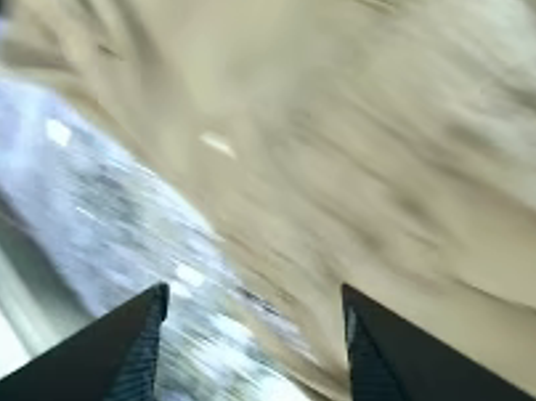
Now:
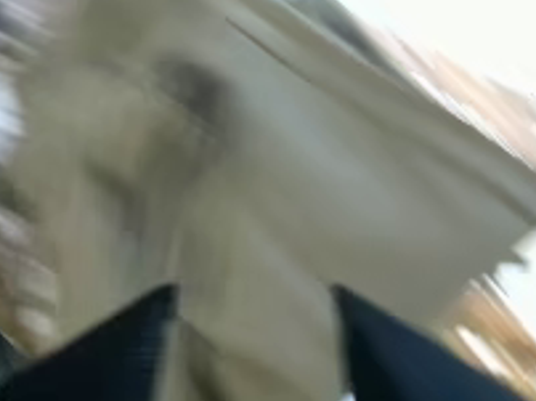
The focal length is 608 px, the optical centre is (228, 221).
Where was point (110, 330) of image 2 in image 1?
on the gripper
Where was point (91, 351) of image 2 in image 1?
on the gripper
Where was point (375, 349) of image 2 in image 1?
on the gripper
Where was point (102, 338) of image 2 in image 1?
on the gripper
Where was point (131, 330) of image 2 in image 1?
on the gripper
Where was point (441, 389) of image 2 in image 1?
on the gripper
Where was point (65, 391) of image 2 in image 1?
on the gripper
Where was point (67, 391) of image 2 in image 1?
on the gripper
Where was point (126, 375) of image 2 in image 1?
on the gripper
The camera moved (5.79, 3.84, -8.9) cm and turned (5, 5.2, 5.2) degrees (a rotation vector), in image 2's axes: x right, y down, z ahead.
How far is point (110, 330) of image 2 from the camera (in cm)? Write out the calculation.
Same point in image 1: it moves with the camera, so can't triangulate
Estimated depth: about 13.3 cm
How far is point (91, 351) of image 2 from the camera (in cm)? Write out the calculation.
Same point in image 1: it moves with the camera, so can't triangulate
Estimated depth: about 12.1 cm
